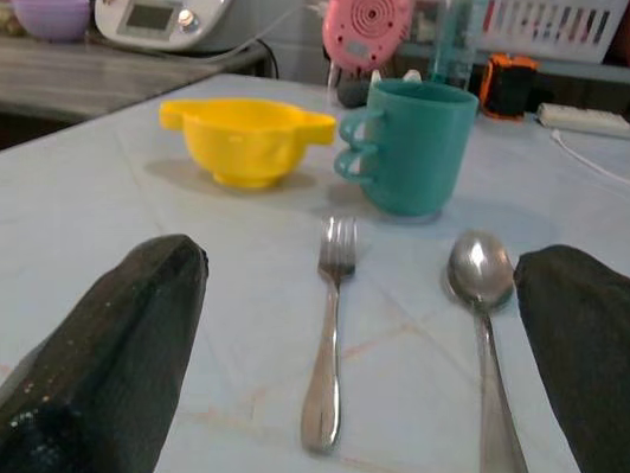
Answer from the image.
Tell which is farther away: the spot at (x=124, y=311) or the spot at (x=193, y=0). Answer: spot at (x=193, y=0)
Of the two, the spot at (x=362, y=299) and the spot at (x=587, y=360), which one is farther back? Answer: spot at (x=362, y=299)
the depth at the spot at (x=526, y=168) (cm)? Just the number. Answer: 51.4
